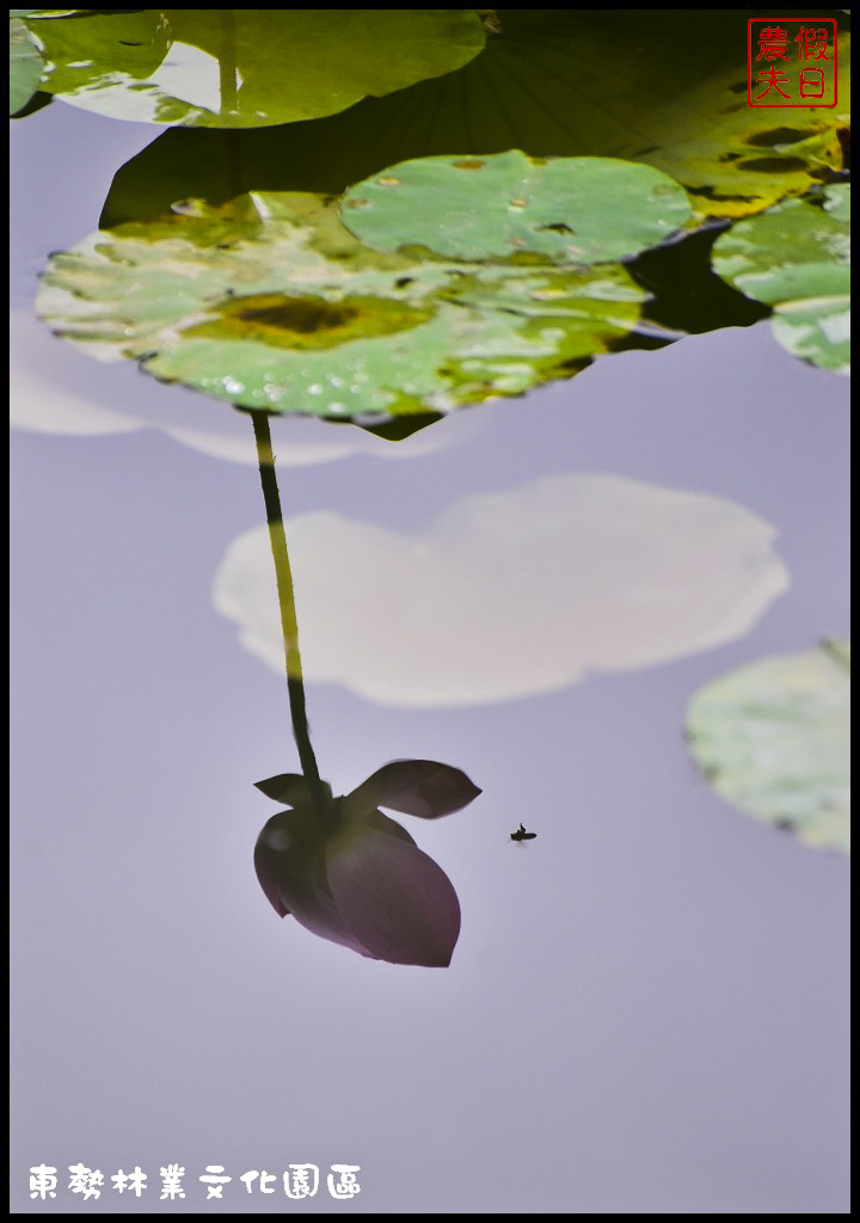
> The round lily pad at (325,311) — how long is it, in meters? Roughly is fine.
0.28 m
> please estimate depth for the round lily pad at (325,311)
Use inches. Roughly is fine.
29 in
